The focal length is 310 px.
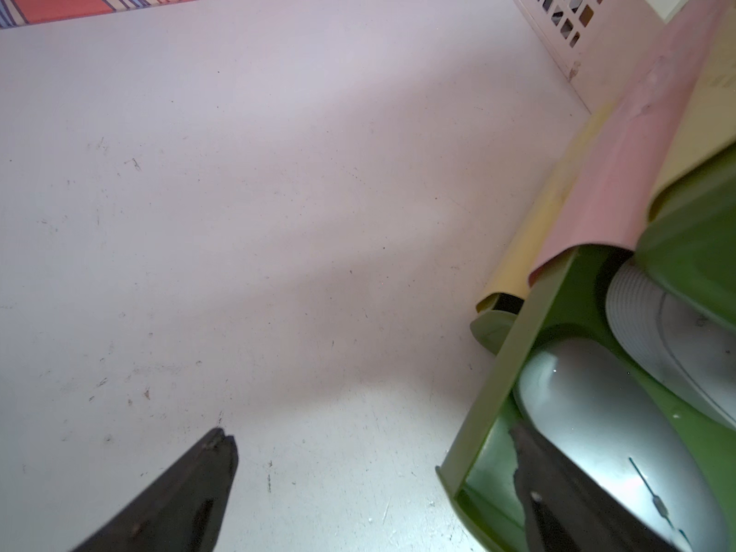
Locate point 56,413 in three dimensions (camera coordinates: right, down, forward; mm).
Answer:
(-225, 93, 224)

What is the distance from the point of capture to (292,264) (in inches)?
10.49

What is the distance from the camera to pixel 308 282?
0.262m

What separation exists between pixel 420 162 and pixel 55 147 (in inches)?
13.87

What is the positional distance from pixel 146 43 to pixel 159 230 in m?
0.229

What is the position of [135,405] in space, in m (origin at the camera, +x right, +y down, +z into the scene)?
(-0.171, 0.089, 0.227)

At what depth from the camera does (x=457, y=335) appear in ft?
0.829

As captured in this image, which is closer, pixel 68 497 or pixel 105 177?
pixel 68 497

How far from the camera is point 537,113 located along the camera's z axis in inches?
13.02

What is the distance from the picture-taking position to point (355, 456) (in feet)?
0.730

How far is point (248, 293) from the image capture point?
0.257 meters

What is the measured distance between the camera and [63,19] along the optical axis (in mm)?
358

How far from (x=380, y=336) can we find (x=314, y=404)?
0.226ft

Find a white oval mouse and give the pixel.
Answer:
(672,344)

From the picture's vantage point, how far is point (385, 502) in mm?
214

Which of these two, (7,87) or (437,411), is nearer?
(437,411)

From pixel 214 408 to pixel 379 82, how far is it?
335mm
